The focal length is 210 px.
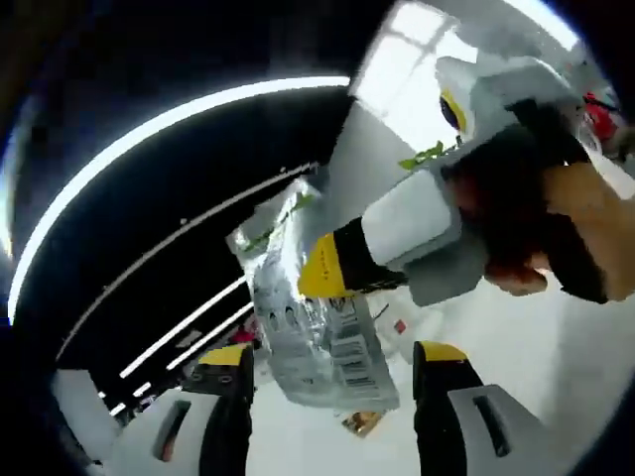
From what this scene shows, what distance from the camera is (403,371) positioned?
0.232 m

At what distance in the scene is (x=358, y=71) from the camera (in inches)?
77.29

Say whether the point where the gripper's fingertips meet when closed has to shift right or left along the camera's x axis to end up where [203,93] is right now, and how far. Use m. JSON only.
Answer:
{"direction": "left", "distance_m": 1.138}

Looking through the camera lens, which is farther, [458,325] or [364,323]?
[458,325]

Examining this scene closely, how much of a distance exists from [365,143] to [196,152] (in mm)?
2140

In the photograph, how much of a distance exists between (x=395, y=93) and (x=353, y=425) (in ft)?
8.985

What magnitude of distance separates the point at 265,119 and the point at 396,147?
63.97 inches

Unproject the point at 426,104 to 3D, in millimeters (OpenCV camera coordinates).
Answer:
(1065, -1574, 1692)

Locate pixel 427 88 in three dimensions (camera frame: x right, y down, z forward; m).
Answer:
(1.061, -1.721, 1.563)

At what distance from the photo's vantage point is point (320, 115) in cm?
252.8

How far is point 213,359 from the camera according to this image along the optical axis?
83 millimetres

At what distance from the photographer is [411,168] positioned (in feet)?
2.979

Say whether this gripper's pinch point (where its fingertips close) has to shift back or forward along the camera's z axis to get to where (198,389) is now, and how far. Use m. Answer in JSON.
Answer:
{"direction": "back", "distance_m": 0.066}

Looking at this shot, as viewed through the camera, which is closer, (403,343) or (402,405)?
(402,405)

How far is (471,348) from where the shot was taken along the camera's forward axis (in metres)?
0.161

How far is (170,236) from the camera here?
2142 millimetres

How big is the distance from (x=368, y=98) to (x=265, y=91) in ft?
4.572

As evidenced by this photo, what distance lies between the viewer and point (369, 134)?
2455mm

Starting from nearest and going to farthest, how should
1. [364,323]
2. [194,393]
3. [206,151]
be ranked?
[194,393], [364,323], [206,151]

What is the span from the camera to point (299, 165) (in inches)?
122.49

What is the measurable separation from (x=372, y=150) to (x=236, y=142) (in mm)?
1745

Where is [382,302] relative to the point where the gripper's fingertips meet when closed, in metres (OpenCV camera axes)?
(0.070, 0.016, 0.125)

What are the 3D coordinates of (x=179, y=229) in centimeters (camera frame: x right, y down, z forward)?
(-190.7, -25.7, 219.3)

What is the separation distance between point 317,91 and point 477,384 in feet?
9.626

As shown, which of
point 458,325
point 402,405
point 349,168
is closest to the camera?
point 402,405

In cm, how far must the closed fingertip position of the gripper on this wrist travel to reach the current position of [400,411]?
14.6

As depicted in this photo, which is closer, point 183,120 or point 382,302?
point 382,302
